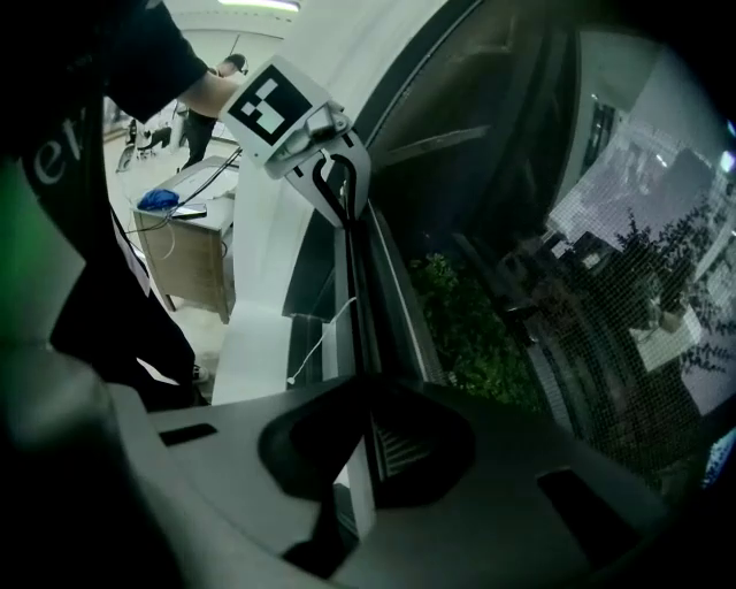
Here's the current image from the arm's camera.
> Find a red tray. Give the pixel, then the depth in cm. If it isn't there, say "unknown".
unknown
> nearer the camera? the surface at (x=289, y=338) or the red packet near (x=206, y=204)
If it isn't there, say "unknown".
unknown
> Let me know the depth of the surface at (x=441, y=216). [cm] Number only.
45.4
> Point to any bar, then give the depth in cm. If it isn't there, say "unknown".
(x=354, y=312), 14.3 centimeters
